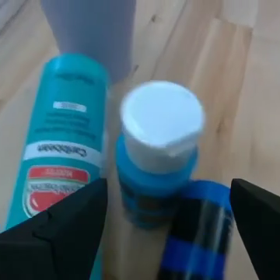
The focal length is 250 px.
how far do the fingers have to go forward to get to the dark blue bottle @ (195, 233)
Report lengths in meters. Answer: Around 0.008 m forward.
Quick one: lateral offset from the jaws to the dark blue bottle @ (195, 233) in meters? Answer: 0.012 m right, more or less.
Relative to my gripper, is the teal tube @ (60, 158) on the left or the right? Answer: Left, judging by the image.
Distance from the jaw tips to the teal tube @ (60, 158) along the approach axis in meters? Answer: Around 0.019 m to go.
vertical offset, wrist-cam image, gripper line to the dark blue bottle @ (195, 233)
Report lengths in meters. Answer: Shift 0.032 m down to line up.
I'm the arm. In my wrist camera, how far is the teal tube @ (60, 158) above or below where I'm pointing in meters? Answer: A correction of 0.005 m up.
